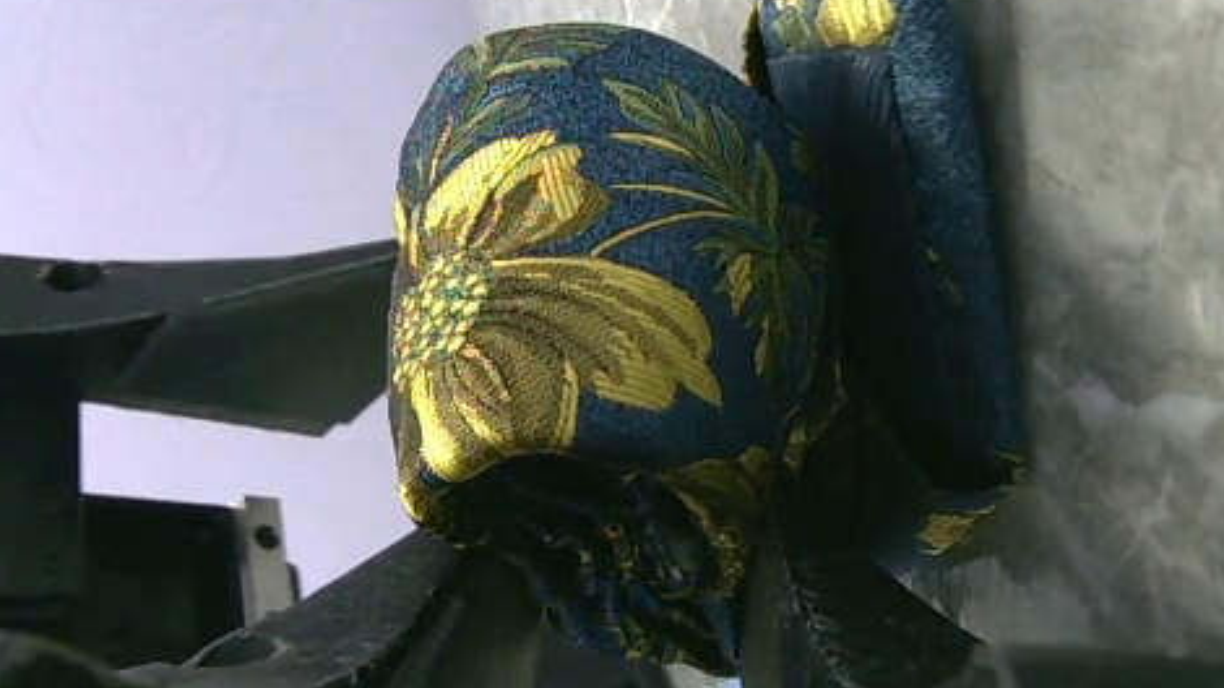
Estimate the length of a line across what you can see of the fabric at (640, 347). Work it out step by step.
True size ≈ 6.0 cm
Endpoints: (392, 387), (1001, 291)
Apparent size = sqrt((1001 - 392)^2 + (387 - 291)^2) = 617 px
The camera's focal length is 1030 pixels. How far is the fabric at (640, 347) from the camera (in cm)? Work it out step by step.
Distance from the camera = focal length * true size / apparent size = 1030 * 6.0 / 617 = 10.0 cm
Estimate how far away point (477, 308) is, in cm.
9.4
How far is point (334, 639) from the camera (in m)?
0.07
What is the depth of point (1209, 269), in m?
0.07
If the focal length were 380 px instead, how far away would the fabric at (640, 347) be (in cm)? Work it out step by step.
Distance from the camera = focal length * true size / apparent size = 380 * 6.0 / 617 = 3.7 cm
